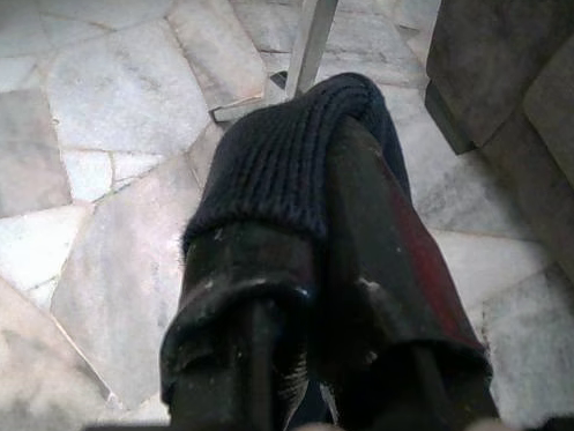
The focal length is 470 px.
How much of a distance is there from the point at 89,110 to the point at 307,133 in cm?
83.2

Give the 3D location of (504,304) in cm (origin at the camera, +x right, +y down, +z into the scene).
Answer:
(33.0, 13.5, 71.6)

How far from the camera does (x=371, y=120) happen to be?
90 millimetres

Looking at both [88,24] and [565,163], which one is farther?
[88,24]

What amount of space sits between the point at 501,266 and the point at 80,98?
75.9 cm

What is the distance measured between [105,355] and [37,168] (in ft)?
1.087

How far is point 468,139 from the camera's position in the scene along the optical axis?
2.514 ft

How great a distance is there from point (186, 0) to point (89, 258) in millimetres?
521

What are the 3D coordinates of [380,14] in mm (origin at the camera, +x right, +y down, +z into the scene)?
(181, -389, 892)

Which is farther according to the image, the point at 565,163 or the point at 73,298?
the point at 73,298

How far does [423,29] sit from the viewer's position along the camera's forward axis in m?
0.882

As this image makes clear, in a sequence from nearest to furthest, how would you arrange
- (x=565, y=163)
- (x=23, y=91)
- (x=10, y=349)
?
(x=565, y=163)
(x=10, y=349)
(x=23, y=91)

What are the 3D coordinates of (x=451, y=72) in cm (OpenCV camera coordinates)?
(24.9, -21.8, 70.3)

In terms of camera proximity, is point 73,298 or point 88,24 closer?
point 73,298

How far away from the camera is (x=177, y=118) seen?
80.4cm

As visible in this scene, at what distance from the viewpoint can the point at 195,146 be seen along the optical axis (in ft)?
2.578

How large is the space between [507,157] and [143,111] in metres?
0.589

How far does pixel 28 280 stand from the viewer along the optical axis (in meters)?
0.702

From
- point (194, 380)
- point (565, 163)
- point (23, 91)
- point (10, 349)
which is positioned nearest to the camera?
point (194, 380)

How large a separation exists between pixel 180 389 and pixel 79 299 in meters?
0.690

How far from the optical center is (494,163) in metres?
0.711

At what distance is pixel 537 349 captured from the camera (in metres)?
0.696

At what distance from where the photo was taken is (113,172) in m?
0.768
